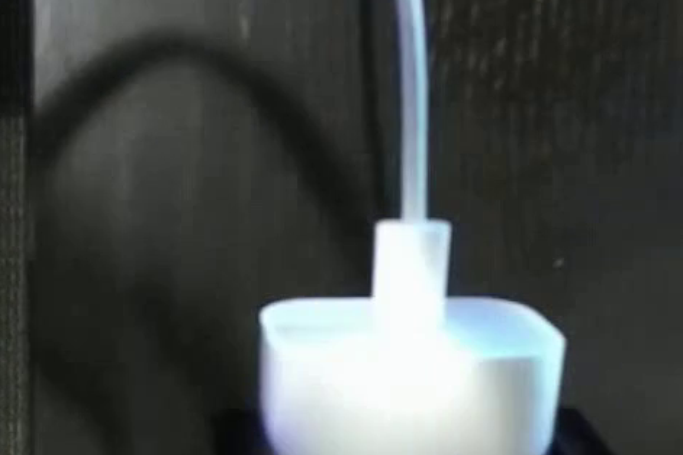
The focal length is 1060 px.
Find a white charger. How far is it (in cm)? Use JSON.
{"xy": [414, 371], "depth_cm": 15.6}
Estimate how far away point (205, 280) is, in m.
0.242
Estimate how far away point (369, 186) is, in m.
0.247
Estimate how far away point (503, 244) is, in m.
0.252
